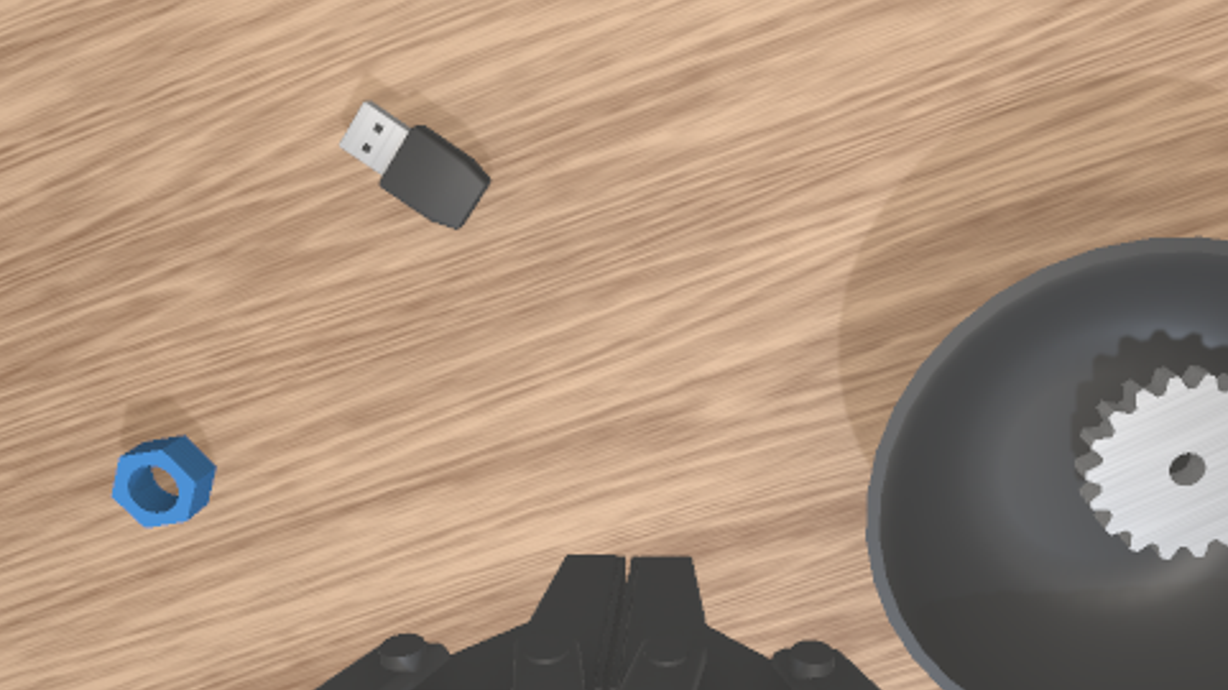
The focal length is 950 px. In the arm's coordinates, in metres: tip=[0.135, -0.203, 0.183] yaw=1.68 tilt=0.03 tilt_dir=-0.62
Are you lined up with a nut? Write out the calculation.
Nut: pixel (151, 494)
Where the gripper would land: (672, 360)
Error right in the image ≈ -0.132 m
Error up in the image ≈ -0.037 m
Image right, in the arm's axes = (cos(yaw), sin(yaw)) = (cos(1.68), sin(1.68)) = (-0.109, 0.994)
Image up, in the arm's axes = (-sin(yaw), cos(yaw)) = (-0.994, -0.109)
Move = error right × image right + error up × image up = -0.132 × (-0.109, 0.994) + (-0.037) × (-0.994, -0.109) = (0.051, -0.127) m
Target = tip + move = (0.135, -0.203) + (0.051, -0.127) = (0.186, -0.330) m
Length of the move = √(0.051² + (-0.127)²) = 0.137 m
Lined up (within 0.02 m)? 0.137 ≥ 0.02, so no
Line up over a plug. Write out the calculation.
Plug: pixel (417, 167)
Where the gripper would land: (672, 360)
Error right in the image ≈ -0.056 m
Error up in the image ≈ 0.046 m
Image right, in the arm's axes = (cos(yaw), sin(yaw)) = (cos(1.68), sin(1.68)) = (-0.109, 0.994)
Image up, in the arm's axes = (-sin(yaw), cos(yaw)) = (-0.994, -0.109)
Move = error right × image right + error up × image up = -0.056 × (-0.109, 0.994) + 0.046 × (-0.994, -0.109) = (-0.040, -0.061) m
Target = tip + move = (0.135, -0.203) + (-0.040, -0.061) = (0.095, -0.264) m
Length of the move = √((-0.040)² + (-0.061)²) = 0.073 m
Lined up to begin with (within 0.02 m)? 0.073 ≥ 0.02, so no
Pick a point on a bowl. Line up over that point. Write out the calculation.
Bowl: pixel (1076, 594)
Where the gripper would land: (672, 360)
Error right in the image ≈ 0.101 m
Error up in the image ≈ -0.058 m
Image right, in the arm's axes = (cos(yaw), sin(yaw)) = (cos(1.68), sin(1.68)) = (-0.109, 0.994)
Image up, in the arm's axes = (-sin(yaw), cos(yaw)) = (-0.994, -0.109)
Move = error right × image right + error up × image up = 0.101 × (-0.109, 0.994) + (-0.058) × (-0.994, -0.109) = (0.047, 0.107) m
Target = tip + move = (0.135, -0.203) + (0.047, 0.107) = (0.182, -0.096) m
Length of the move = √(0.047² + 0.107²) = 0.117 m
Lined up to begin with (within 0.02 m)? 0.117 ≥ 0.02, so no
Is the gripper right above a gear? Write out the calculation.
Gear: pixel (1211, 474)
Where the gripper would land: (672, 360)
Error right in the image ≈ 0.124 m
Error up in the image ≈ -0.021 m
Image right, in the arm's axes = (cos(yaw), sin(yaw)) = (cos(1.68), sin(1.68)) = (-0.109, 0.994)
Image up, in the arm's axes = (-sin(yaw), cos(yaw)) = (-0.994, -0.109)
Move = error right × image right + error up × image up = 0.124 × (-0.109, 0.994) + (-0.021) × (-0.994, -0.109) = (0.007, 0.126) m
Target = tip + move = (0.135, -0.203) + (0.007, 0.126) = (0.142, -0.077) m
Length of the move = √(0.007² + 0.126²) = 0.126 m
Lined up (within 0.02 m)? 0.126 ≥ 0.02, so no
